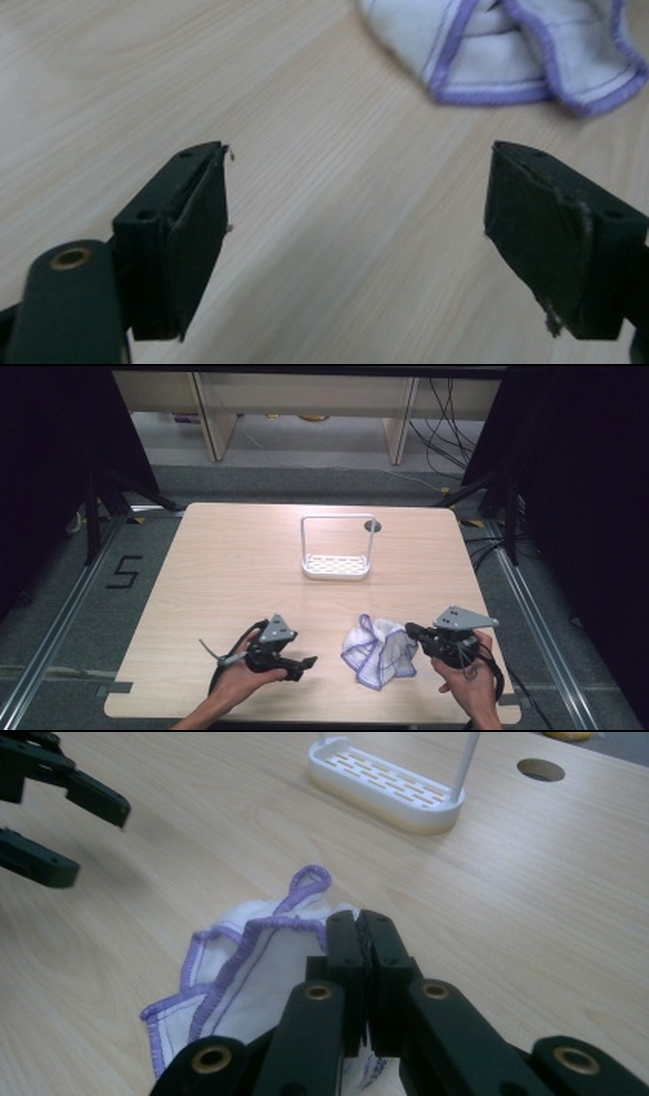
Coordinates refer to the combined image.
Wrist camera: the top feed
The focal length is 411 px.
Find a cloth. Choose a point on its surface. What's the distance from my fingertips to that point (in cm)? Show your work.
Where the fingertips would meet: pixel (359, 164), depth: about 11.4 cm
Cloth: pixel (508, 4), depth: about 18.0 cm
Ahead = object depth - fingertip depth = 18.0 - 11.4 = 6.6 cm
Right of the fingertips: about 7.2 cm
Down from the fingertips: about -6.6 cm
Distance = sqrt(ahead^2 + right^2 + down^2) = sqrt(6.6^2 + 7.2^2 + (-6.6)^2) = 11.8 cm
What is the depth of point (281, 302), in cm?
12.7
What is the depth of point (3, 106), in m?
0.154
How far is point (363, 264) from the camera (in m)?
0.136
